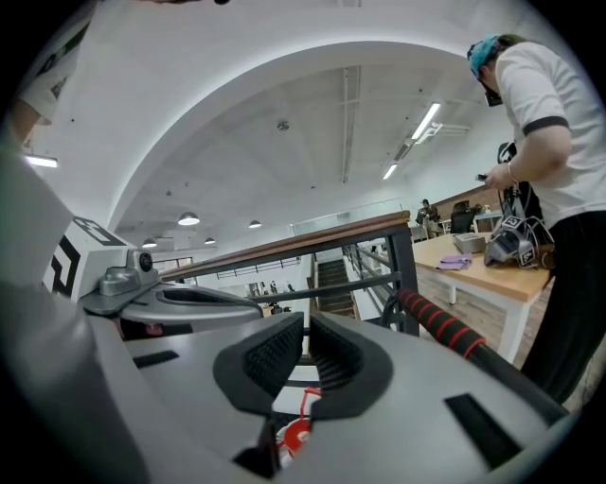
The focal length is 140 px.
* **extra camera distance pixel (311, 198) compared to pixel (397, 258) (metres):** 5.63
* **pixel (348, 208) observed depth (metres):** 5.81
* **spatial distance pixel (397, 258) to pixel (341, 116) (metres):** 3.51
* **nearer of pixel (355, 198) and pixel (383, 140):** pixel (383, 140)
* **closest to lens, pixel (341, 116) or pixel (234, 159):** pixel (341, 116)
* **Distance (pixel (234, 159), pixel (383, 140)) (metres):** 4.18
